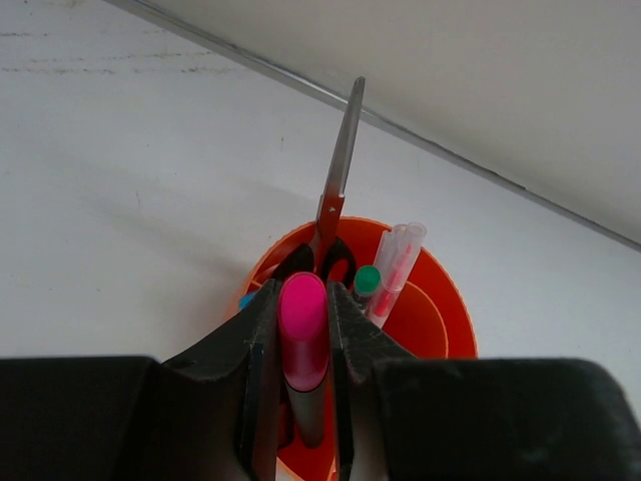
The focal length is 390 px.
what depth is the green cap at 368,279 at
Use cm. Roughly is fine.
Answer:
Roughly 17 centimetres.
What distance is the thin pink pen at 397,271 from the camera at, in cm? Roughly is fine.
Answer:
About 17 centimetres.
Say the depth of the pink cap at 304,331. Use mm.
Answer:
Approximately 112 millimetres.
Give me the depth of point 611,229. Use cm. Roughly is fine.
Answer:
52 centimetres from the camera.
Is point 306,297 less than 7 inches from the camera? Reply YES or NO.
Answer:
YES.
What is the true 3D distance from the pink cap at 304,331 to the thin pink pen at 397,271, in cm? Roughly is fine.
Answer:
approx 7 centimetres
